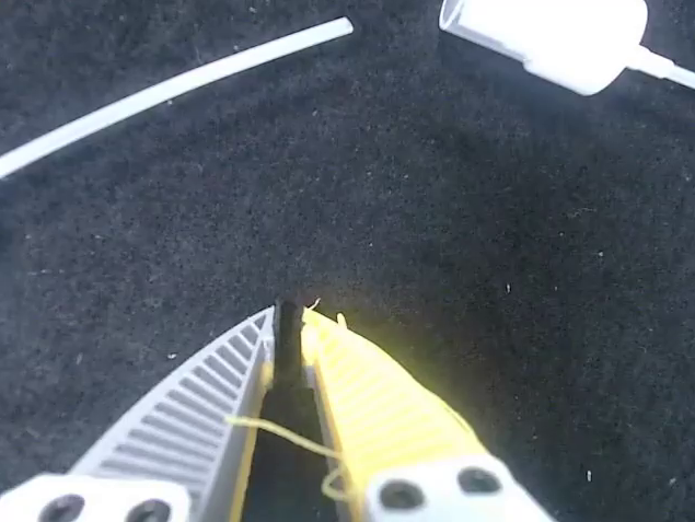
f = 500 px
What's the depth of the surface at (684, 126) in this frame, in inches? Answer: Roughly 6 in.
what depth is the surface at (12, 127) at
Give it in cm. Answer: 11 cm or so.
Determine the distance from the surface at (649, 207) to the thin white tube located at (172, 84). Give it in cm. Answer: Just about 13 cm.
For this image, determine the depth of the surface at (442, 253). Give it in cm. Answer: Roughly 13 cm.
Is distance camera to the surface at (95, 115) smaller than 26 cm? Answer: Yep.
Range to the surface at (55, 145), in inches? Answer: Approximately 4 in.
